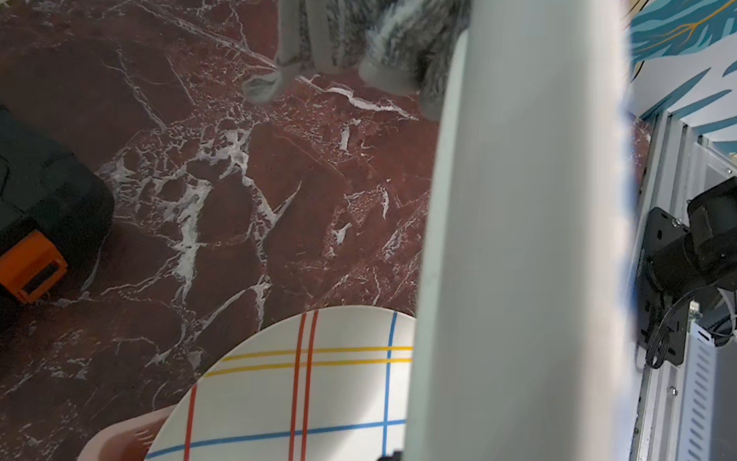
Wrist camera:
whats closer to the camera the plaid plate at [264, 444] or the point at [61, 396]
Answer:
The plaid plate at [264, 444]
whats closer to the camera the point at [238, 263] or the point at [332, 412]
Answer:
The point at [332, 412]
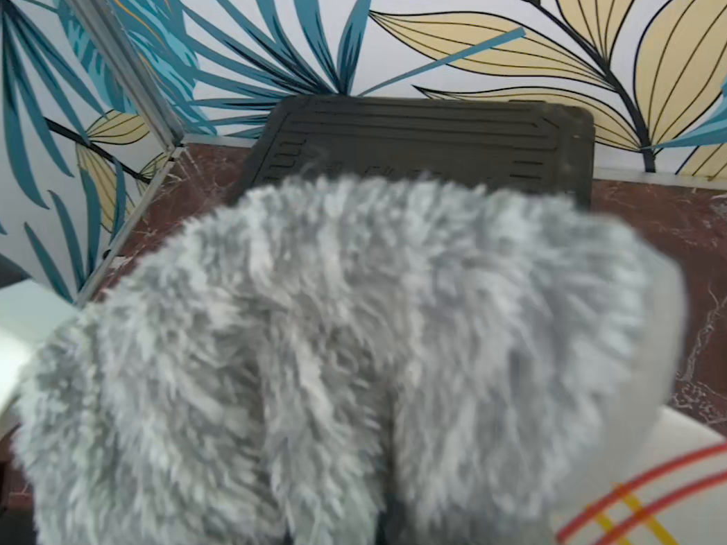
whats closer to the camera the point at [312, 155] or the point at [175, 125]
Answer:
The point at [312, 155]
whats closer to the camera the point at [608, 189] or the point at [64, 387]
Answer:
The point at [64, 387]
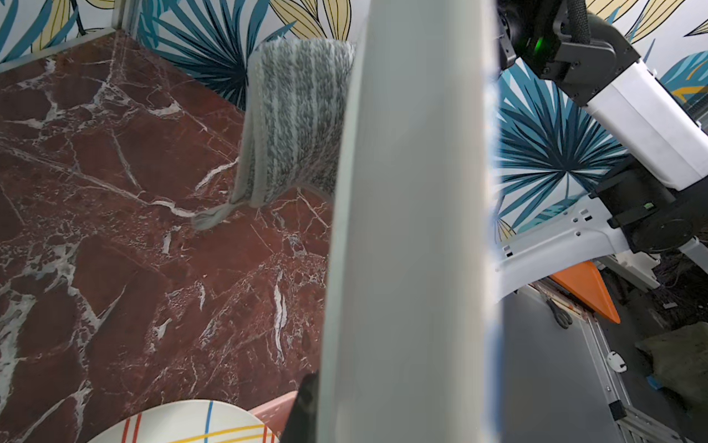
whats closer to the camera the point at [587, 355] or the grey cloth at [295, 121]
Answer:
The grey cloth at [295, 121]
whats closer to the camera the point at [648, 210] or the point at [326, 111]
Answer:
The point at [326, 111]
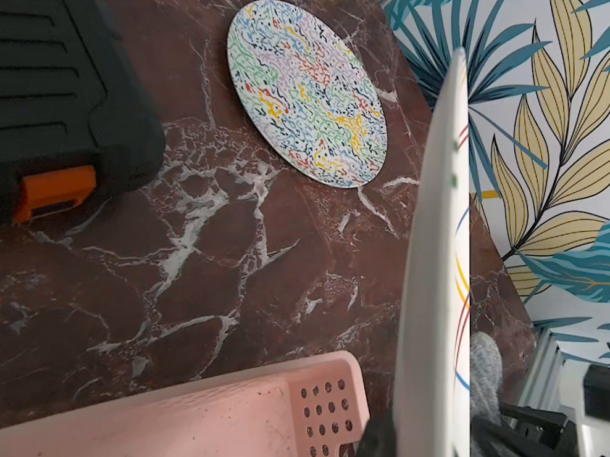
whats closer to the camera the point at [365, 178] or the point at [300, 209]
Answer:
The point at [300, 209]
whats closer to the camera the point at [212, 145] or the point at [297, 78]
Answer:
The point at [212, 145]
